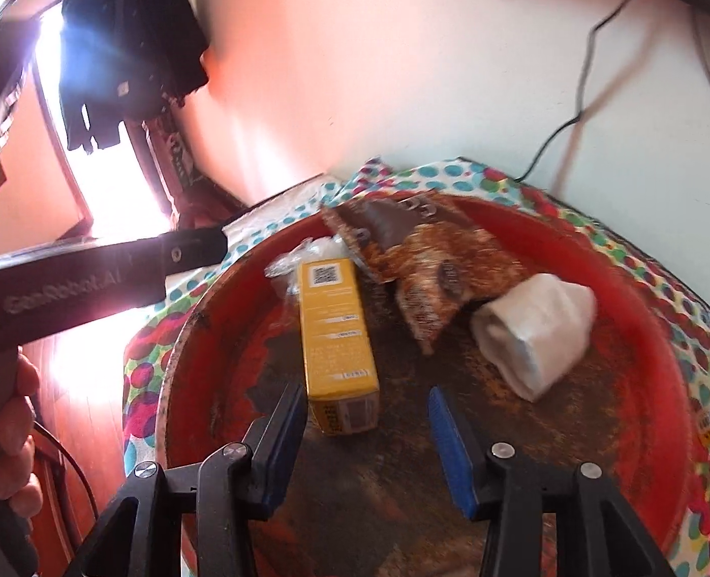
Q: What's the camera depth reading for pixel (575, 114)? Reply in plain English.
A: Measured from the camera, pixel (575, 114) is 0.248 m away.
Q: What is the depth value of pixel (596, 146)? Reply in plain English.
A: Relative to the camera, pixel (596, 146) sits at a depth of 0.250 m.
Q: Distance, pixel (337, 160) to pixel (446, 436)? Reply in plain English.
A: The 3D distance between pixel (337, 160) and pixel (446, 436) comes to 0.627 m.
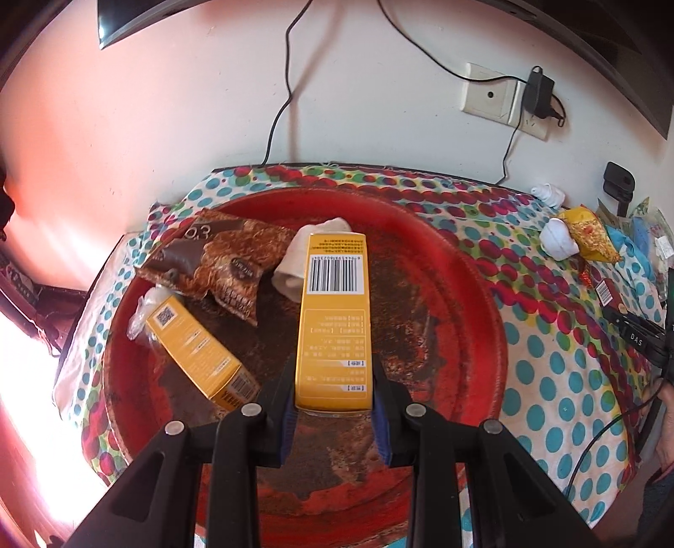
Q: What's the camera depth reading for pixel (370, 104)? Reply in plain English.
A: Measured from the camera, pixel (370, 104) is 0.308 m away.
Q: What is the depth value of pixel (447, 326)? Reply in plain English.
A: Relative to the camera, pixel (447, 326) sits at a depth of 0.212 m.
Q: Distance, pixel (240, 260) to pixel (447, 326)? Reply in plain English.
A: The 3D distance between pixel (240, 260) and pixel (447, 326) comes to 0.180 m.
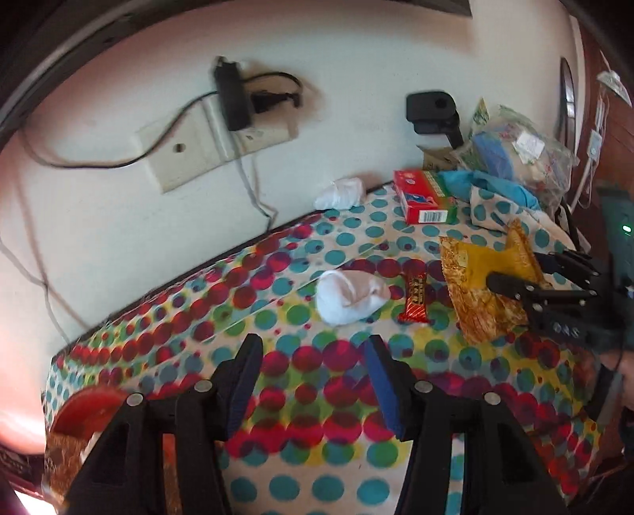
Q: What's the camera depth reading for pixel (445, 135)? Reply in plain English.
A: Measured from the camera, pixel (445, 135) is 0.338 m away.
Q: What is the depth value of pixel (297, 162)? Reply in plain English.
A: Relative to the camera, pixel (297, 162) sits at a depth of 0.303 m.
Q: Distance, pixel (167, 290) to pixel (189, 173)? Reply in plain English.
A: The 3D distance between pixel (167, 290) and pixel (189, 173) comes to 0.164 m.
